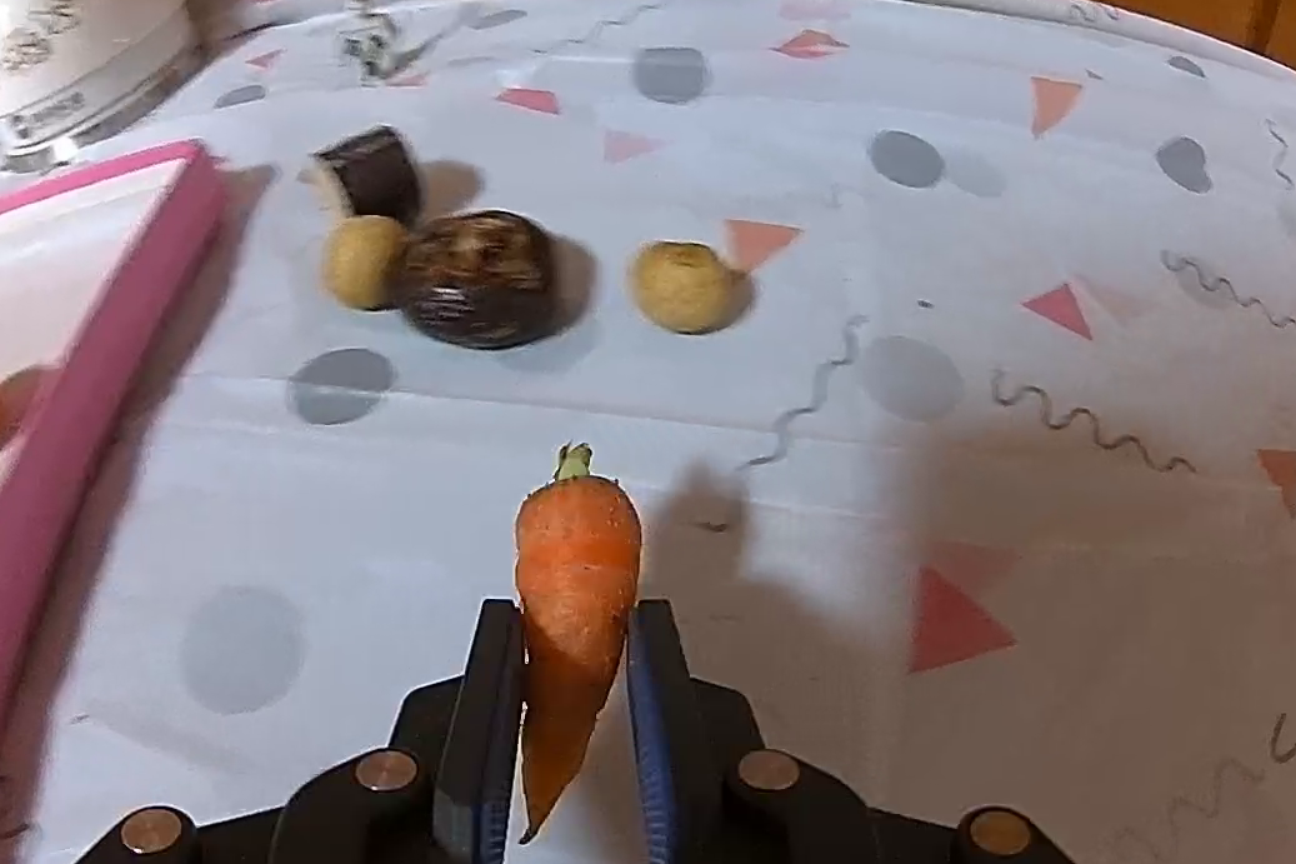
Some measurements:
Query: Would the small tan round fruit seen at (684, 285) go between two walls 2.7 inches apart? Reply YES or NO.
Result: YES
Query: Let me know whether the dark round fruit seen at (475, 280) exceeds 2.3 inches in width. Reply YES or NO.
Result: NO
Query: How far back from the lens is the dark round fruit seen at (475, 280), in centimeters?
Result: approximately 20 centimeters
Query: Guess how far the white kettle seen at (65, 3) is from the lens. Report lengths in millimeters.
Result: approximately 307 millimeters
